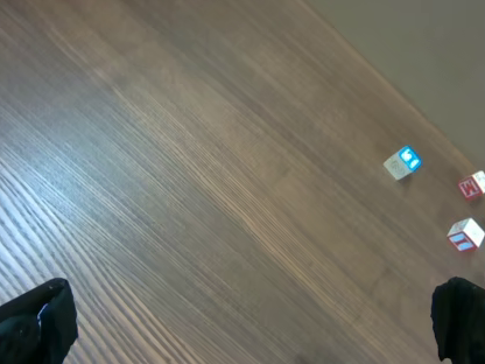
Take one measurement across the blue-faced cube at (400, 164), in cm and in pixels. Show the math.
Physical size ≈ 4.1 cm
Endpoints: (390, 172), (415, 154)
Size in pixels = √((415 - 390)² + (172 - 154)²) = 31 px
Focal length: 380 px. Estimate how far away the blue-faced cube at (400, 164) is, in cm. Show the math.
Distance from the camera = focal length × physical size / size in pixels = 380 × 4.1 / 31 = 50.3 cm
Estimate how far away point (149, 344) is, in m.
0.314
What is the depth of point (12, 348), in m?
0.072
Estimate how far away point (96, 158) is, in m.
0.367
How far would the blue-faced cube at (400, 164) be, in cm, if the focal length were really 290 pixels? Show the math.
Distance from the camera = focal length × physical size / size in pixels = 290 × 4.1 / 31 = 38.4 cm
